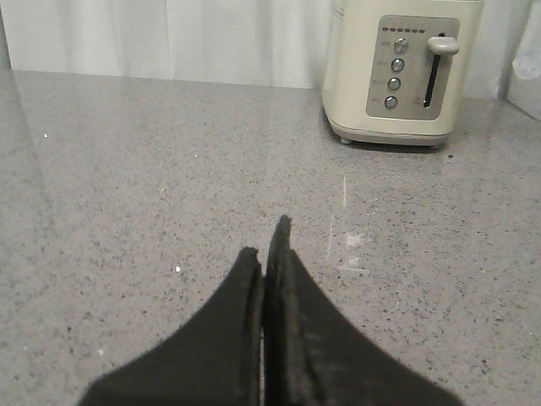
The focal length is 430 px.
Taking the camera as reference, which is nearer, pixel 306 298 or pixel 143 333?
pixel 306 298

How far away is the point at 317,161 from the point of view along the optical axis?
0.483 meters

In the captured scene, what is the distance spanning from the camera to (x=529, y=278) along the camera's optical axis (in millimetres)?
320

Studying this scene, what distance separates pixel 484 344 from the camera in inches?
10.42

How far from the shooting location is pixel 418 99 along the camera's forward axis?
1.555 feet

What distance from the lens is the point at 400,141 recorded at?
19.70 inches

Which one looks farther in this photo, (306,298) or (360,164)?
(360,164)

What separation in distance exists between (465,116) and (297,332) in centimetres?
65.5

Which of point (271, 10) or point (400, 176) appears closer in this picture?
point (400, 176)

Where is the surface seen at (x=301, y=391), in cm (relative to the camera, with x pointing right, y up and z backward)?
(0.4, -2.6, -6.1)

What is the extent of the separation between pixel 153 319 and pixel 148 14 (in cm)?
57.6

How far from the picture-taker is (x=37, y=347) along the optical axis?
9.78 inches

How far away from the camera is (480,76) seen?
71.9 centimetres

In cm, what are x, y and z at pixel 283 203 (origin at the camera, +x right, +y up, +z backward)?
(1.2, -0.1, -39.6)

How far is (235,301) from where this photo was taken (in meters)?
0.088

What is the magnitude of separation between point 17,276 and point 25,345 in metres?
0.066

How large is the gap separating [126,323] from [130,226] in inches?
4.23

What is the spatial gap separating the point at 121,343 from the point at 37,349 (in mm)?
45

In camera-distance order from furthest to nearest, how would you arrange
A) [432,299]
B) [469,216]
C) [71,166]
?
[71,166], [469,216], [432,299]

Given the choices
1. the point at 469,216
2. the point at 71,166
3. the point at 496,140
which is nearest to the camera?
the point at 469,216

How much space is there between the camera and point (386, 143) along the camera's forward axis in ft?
1.756

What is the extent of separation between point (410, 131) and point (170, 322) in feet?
1.154

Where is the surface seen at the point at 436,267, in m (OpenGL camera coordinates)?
(0.124, -0.048, -0.325)
